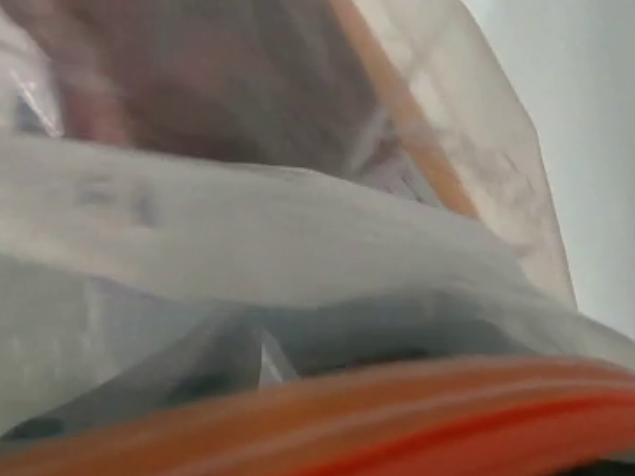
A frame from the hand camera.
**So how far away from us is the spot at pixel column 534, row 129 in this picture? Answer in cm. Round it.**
29 cm

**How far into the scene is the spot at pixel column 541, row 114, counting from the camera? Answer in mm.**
282 mm

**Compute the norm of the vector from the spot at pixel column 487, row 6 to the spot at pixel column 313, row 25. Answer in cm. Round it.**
14 cm

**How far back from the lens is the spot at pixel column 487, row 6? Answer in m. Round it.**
0.30 m

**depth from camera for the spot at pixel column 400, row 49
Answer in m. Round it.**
0.22 m

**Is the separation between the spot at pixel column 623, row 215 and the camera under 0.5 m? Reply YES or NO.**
YES

